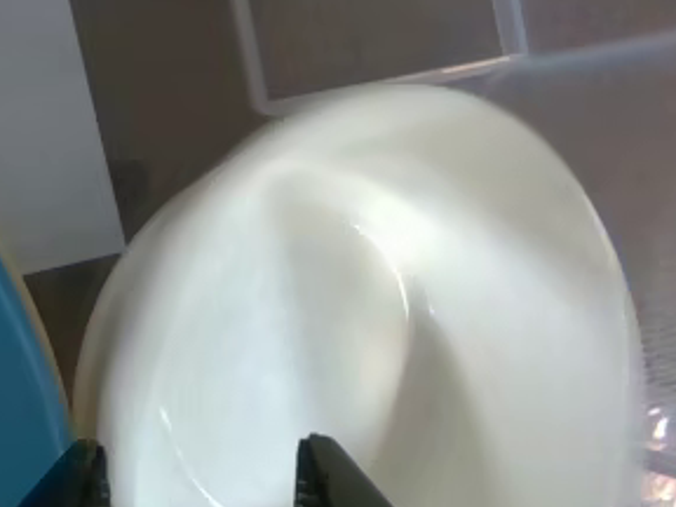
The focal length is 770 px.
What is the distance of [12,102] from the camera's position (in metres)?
0.171

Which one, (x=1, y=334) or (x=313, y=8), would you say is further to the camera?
(x=313, y=8)

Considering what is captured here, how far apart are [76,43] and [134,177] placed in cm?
3.6

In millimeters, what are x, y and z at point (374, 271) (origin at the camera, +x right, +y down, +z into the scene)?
(6, 3, 154)

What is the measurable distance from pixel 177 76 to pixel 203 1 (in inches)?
0.80

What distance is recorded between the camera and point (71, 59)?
0.577ft

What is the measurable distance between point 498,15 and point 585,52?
0.093 ft

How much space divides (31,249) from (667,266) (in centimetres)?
17.7

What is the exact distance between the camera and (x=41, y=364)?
113 millimetres

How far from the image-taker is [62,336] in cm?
17.8

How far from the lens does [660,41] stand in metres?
0.233

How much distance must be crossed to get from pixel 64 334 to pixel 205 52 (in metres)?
0.078

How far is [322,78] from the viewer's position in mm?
198

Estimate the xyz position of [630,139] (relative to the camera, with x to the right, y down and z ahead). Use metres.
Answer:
(0.081, -0.033, 0.231)

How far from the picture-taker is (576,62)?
0.224 meters

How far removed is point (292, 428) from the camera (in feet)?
0.503

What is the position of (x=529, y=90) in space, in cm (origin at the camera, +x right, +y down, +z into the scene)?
(5.2, -4.5, 21.9)

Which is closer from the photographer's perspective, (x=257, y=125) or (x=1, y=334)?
(x=1, y=334)

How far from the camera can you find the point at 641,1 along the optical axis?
23.0 cm
